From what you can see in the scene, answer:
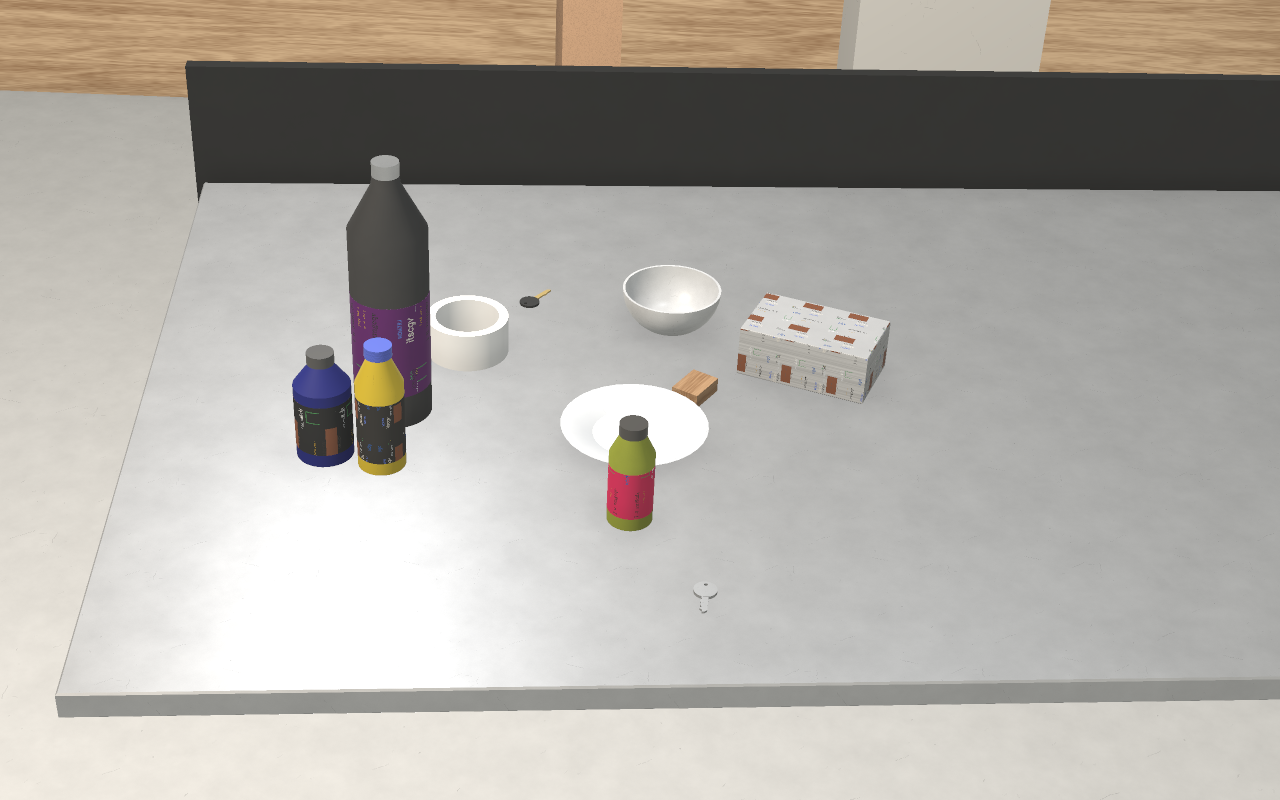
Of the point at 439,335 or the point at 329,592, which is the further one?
the point at 439,335

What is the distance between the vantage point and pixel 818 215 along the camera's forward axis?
8.463ft

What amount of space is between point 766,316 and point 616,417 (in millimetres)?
233

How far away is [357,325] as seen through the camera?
2033mm

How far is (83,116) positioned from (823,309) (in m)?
2.891

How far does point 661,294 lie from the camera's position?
2337mm

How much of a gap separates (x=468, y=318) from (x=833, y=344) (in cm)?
44.7

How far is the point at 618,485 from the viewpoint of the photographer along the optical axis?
1920 millimetres

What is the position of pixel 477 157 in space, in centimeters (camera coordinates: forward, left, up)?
(259.2, 22.8, 34.0)

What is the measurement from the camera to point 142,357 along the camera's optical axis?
3645 millimetres

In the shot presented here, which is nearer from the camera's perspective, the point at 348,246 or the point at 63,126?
the point at 348,246

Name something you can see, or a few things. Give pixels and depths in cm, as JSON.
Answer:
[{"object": "key", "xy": [704, 593], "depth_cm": 185.9}]

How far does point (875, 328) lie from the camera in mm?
2199

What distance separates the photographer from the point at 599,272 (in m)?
2.416

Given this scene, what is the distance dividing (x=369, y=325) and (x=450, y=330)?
17.7cm

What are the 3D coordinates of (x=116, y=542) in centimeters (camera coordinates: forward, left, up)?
(189.4, 53.6, -14.6)

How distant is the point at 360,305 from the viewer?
79.29 inches

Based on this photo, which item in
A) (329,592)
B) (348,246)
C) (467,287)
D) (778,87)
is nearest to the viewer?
(329,592)
